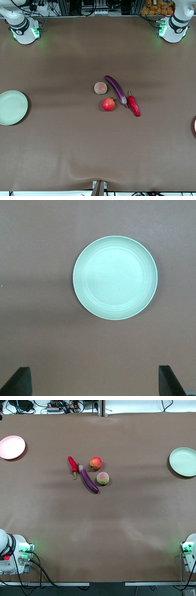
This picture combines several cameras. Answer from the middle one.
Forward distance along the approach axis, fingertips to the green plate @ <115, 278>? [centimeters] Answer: About 43.3cm
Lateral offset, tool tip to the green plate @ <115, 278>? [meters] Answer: Right: 0.032m
